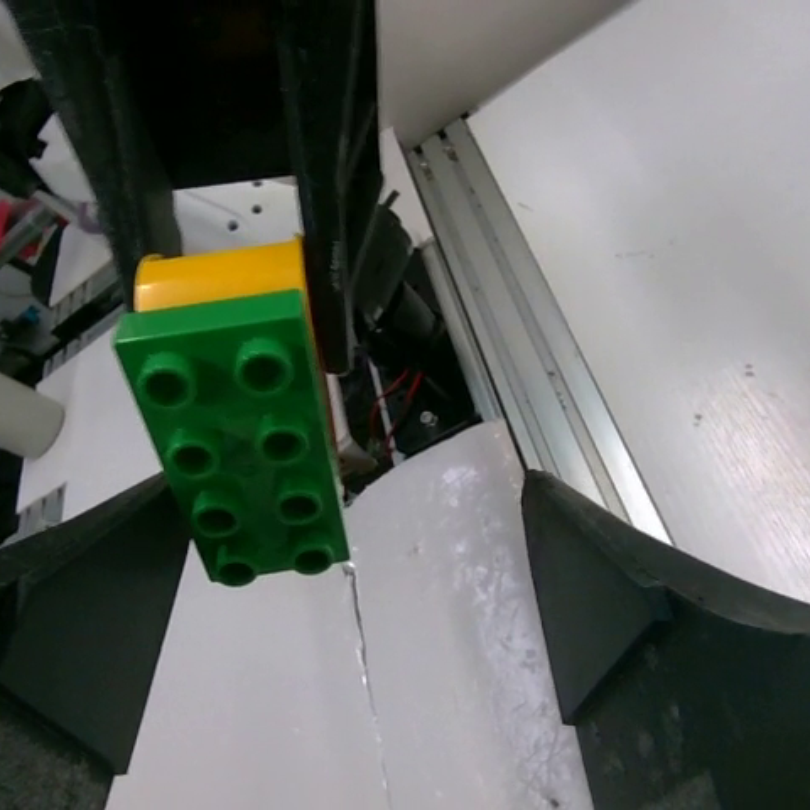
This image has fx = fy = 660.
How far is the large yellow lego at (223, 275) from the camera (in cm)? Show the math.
Real size ~ 3.2 cm
Edge pixels: (135, 282), (302, 269)
Size in pixels = sqrt((302 - 135)**2 + (282 - 269)**2) = 168 px
Distance = focal length * real size / size in pixels = 660 * 3.2 / 168 = 12.6 cm
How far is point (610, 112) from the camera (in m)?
0.557
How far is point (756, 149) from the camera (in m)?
0.462
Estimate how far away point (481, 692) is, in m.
0.396
